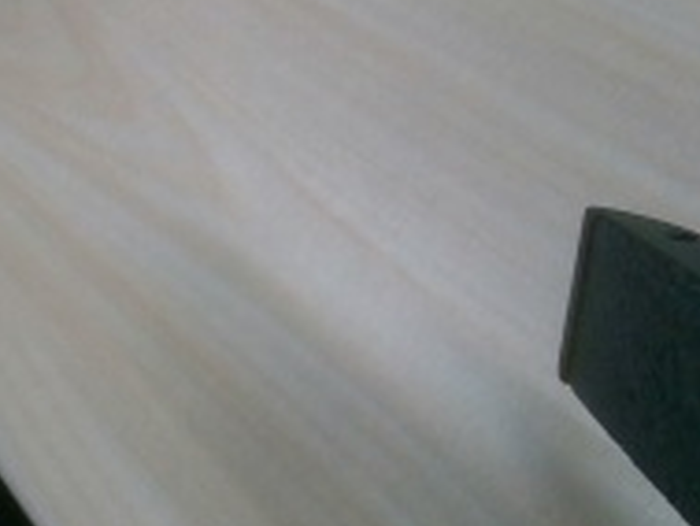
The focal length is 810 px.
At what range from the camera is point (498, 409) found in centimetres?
13.1

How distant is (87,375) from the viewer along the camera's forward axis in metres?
0.141

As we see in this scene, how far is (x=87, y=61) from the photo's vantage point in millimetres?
173

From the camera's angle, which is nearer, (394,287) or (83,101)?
(394,287)

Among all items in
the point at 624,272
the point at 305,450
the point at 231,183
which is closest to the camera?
the point at 624,272

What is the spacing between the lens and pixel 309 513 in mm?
127

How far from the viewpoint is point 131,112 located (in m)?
0.165

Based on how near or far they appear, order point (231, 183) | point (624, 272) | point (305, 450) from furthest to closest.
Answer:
point (231, 183)
point (305, 450)
point (624, 272)

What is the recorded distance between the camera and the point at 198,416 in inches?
5.33

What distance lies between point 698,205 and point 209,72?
9.3cm

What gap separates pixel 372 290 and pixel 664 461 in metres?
0.063

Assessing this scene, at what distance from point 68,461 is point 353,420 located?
4.9cm

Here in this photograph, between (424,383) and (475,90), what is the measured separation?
0.188ft

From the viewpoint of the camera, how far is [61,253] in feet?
0.500

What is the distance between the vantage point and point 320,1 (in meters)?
0.171

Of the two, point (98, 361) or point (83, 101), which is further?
point (83, 101)

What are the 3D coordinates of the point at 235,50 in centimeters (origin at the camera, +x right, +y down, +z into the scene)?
(-2.4, -4.6, 16.9)

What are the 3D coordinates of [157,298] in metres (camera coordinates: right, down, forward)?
(-0.035, 0.007, 0.146)

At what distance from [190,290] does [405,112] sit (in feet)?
0.173

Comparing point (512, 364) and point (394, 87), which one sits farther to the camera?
point (394, 87)

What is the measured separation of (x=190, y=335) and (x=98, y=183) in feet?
0.133

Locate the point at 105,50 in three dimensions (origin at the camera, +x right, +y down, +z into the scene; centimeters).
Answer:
(-5.5, -4.8, 17.4)

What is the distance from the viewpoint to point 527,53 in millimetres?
159
